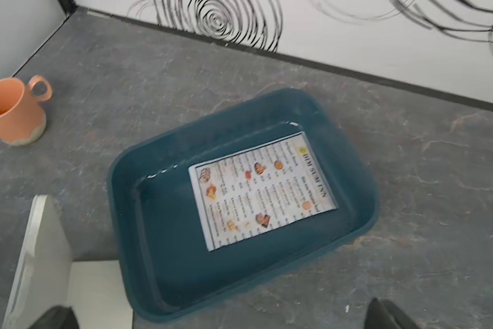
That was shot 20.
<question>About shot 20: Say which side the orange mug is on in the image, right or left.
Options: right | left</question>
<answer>left</answer>
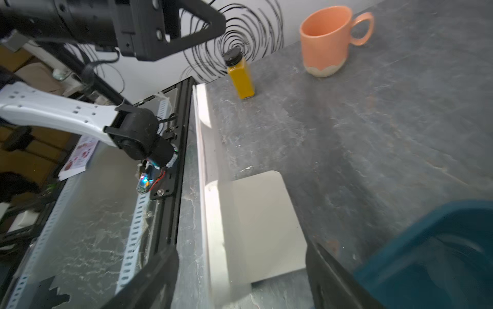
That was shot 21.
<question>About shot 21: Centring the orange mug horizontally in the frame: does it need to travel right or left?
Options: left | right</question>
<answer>left</answer>
